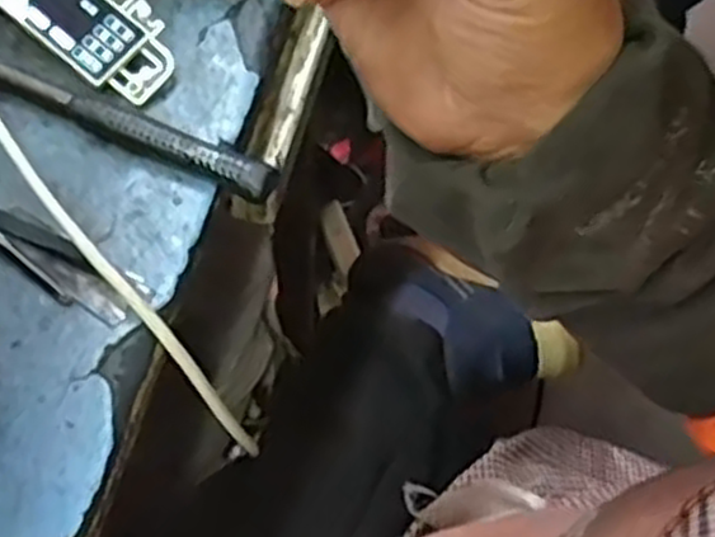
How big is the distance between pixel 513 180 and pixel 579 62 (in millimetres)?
39

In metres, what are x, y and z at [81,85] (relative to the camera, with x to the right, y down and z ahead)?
(-0.162, -0.108, 0.544)

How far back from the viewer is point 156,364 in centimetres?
47.5

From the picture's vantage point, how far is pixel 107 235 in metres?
0.50

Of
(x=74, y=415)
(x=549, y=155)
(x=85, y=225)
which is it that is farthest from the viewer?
(x=85, y=225)

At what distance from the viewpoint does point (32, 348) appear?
0.47 m

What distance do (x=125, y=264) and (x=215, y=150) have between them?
0.08 m

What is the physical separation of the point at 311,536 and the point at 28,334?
9.82 inches

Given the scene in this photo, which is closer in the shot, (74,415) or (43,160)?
(74,415)

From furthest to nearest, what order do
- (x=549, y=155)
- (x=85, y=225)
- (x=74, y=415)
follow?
1. (x=85, y=225)
2. (x=74, y=415)
3. (x=549, y=155)

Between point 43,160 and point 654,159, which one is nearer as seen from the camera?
point 654,159

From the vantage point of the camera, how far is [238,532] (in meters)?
0.61

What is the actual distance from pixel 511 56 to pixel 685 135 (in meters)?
0.07

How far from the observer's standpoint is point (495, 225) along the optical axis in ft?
0.91

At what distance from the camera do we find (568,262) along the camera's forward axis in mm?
302

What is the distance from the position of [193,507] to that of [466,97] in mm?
406

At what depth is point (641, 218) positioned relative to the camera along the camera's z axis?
0.29 m

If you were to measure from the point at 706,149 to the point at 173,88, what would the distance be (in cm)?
34.2

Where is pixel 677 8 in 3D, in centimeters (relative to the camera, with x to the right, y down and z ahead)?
(52.7, -42.9, 150.0)

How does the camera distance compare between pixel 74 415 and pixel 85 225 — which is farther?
pixel 85 225

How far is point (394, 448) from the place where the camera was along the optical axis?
26.64 inches

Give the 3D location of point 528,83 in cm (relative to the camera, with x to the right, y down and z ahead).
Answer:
(4.6, -5.0, 24.9)

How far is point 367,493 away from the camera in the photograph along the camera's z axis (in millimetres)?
662
